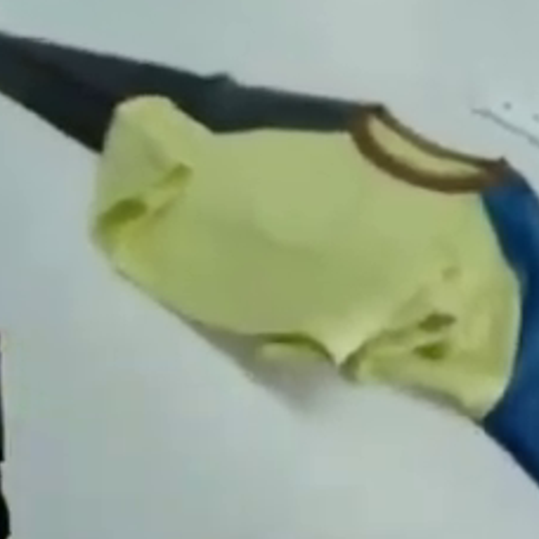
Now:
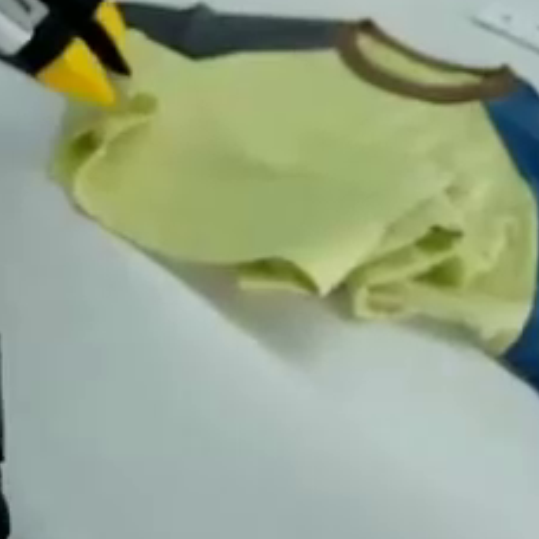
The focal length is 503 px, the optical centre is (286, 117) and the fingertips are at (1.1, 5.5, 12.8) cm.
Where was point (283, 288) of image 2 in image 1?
[300, 354]
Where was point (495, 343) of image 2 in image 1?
[475, 410]
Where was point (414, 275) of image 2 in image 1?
[411, 349]
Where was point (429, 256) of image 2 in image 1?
[425, 335]
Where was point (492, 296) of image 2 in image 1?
[475, 368]
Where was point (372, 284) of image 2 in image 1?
[375, 355]
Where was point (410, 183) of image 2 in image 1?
[411, 266]
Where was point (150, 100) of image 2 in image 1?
[185, 172]
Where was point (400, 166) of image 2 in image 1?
[403, 250]
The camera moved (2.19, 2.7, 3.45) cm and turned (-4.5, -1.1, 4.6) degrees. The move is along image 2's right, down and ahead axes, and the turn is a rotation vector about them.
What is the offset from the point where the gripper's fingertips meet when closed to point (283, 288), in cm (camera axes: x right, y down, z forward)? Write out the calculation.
In image 1: (300, 354)
Lens distortion: noticeable, but triangulation still works here
With the camera's turn undone = (300, 354) rotated by (4.5, 1.1, -4.6) degrees = (326, 305)
Disparity in x = 326 - 283 = 43 px
Pixels from centre = 326 - 286 = 40 px
Depth = (focal length * move right - pixels from centre * move ahead) / disparity = (503 * 2.19 - 40 * 3.45) / 43 = (1101.57 - 138) / 43 = 963.57 / 43 = 22.4 cm
Right of the camera: about -0.2 cm
Down from the camera: about 7.9 cm
Offset = (right, down, depth) - fingertips = (-0.2, 7.9, 22.4) - (1.1, 5.5, 12.8) = (-1.3, 2.4, 9.6) cm
Is that point where the fingertips would close? no
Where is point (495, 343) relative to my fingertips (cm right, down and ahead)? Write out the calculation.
In image 1: (475, 410)
Lens distortion: too large to triangulate
Depth: about 18.5 cm
Right of the camera: about 8.9 cm
Down from the camera: about 9.6 cm
Offset = (right, down, depth) - fingertips = (8.9, 9.6, 18.5) - (1.1, 5.5, 12.8) = (7.8, 4.1, 5.7) cm
Is that point where the fingertips would close? no
